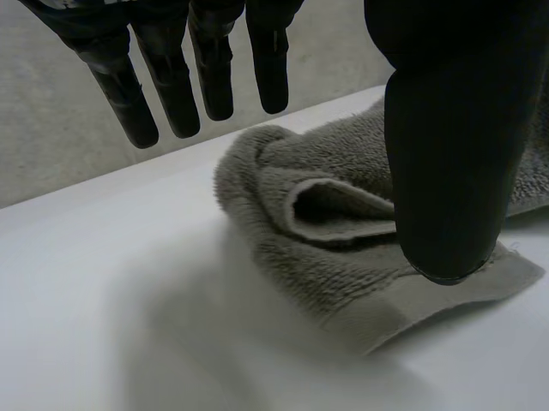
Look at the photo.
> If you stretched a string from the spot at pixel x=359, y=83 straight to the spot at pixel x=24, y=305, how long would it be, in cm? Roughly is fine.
Roughly 81 centimetres.
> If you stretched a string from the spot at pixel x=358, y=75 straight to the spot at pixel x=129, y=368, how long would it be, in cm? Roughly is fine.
Roughly 81 centimetres.
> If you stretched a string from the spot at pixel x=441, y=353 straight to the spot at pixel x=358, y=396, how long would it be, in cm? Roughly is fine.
Roughly 7 centimetres.
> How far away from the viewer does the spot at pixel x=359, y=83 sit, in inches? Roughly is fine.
Roughly 33 inches.
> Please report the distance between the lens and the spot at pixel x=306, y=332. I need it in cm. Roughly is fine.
Roughly 26 centimetres.
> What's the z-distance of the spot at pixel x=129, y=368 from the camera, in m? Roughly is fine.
Roughly 0.25 metres.
